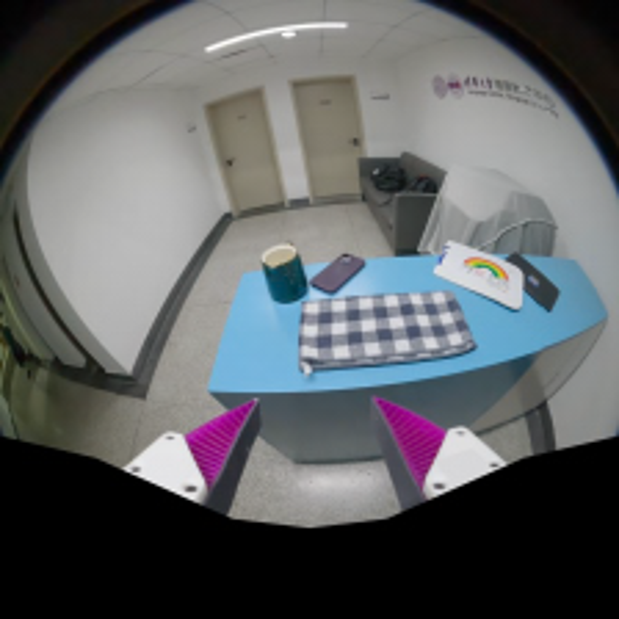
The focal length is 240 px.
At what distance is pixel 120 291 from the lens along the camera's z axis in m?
1.495

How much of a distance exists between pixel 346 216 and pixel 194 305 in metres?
2.209

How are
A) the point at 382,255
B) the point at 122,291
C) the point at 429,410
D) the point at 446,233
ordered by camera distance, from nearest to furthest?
1. the point at 429,410
2. the point at 446,233
3. the point at 122,291
4. the point at 382,255

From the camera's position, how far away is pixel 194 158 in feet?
8.663

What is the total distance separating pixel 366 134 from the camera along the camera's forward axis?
2804 millimetres

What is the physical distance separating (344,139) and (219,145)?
1948 mm

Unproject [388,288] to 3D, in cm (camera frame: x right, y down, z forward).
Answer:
(20.1, -5.2, 60.0)

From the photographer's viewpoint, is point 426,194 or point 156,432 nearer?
point 156,432

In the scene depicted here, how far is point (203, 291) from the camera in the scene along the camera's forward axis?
237.6 cm

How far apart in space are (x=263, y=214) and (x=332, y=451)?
3620 millimetres

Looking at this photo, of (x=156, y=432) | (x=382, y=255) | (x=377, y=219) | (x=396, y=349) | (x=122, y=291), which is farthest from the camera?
(x=377, y=219)

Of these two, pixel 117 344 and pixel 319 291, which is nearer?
pixel 319 291

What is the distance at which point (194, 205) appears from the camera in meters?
2.773

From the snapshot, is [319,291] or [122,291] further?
[122,291]

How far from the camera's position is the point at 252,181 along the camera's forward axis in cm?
347.2

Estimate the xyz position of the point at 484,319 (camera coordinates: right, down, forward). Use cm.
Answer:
(42.6, 2.5, 47.4)

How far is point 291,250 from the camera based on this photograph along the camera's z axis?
0.580 meters

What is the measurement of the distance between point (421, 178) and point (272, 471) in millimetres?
2746

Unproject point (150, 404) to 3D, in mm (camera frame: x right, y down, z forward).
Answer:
(-1218, 734, 1437)

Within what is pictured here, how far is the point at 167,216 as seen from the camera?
2.164 meters

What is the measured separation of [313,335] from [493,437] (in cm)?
127.4

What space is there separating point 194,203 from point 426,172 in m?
2.927

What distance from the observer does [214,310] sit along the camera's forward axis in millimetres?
2104
